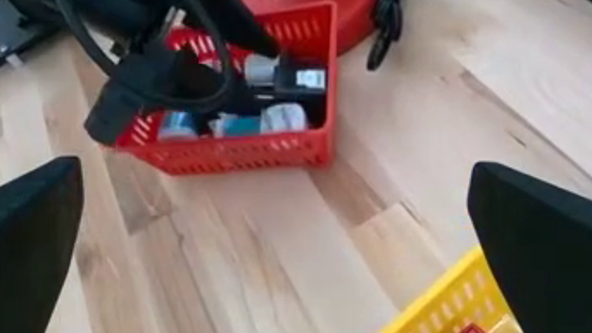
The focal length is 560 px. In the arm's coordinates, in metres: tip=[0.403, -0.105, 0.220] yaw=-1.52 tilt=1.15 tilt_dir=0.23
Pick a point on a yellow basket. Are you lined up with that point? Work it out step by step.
Yellow basket: pixel (461, 301)
Spot straight below the gripper: below the image
Error right in the image ≈ 0.030 m
Error up in the image ≈ 0.044 m
Image right, in the arm's axes = (cos(yaw), sin(yaw)) = (cos(-1.52), sin(-1.52)) = (0.051, -0.999)
Image up, in the arm's axes = (-sin(yaw), cos(yaw)) = (0.999, 0.051)
Move = error right * image right + error up * image up = 0.030 * (0.051, -0.999) + 0.044 * (0.999, 0.051) = (0.045, -0.028) m
New position = tip + move = (0.403, -0.105) + (0.045, -0.028) = (0.448, -0.133) m
Distance to move = sqrt(0.045^2 + (-0.028)^2) = 0.053 m
Lined up (within 0.02 m)? 0.053 >= 0.02, so no
